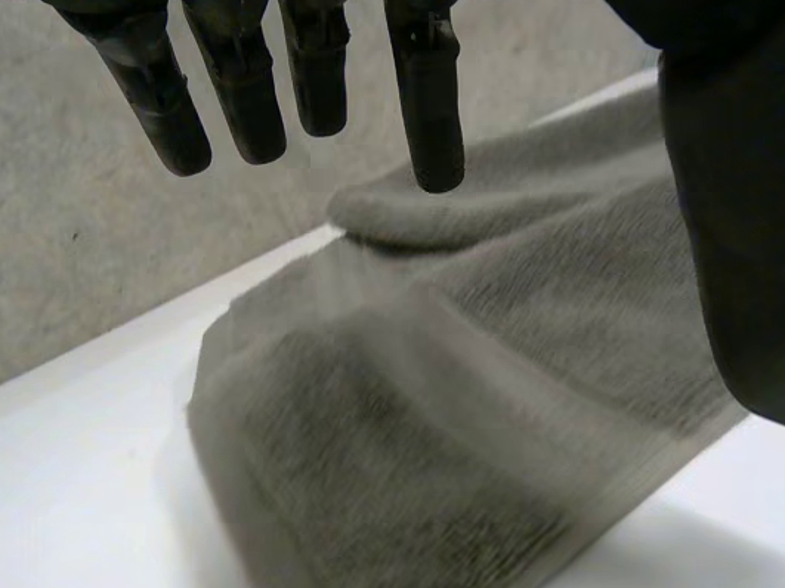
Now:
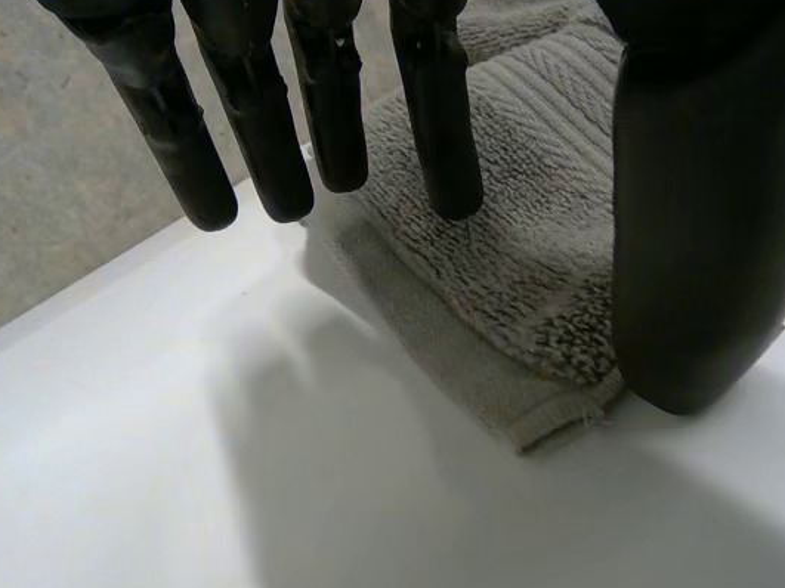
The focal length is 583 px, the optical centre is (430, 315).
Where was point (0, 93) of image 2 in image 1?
out of view
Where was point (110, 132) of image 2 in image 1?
[39, 251]
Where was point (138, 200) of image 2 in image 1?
[59, 316]
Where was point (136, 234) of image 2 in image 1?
[53, 348]
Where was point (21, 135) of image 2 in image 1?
out of view
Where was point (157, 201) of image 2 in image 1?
[79, 318]
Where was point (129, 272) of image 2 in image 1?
[39, 390]
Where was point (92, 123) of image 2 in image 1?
[22, 242]
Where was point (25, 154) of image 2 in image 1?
out of view
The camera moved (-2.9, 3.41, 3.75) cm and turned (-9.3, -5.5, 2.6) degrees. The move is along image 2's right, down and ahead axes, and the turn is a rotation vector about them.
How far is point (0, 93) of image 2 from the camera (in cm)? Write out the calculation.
Match in image 1: out of view, so can't triangulate
Depth ≈ 50.2 cm
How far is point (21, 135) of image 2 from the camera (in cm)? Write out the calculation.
Match in image 1: out of view, so can't triangulate
Depth ≈ 51.6 cm
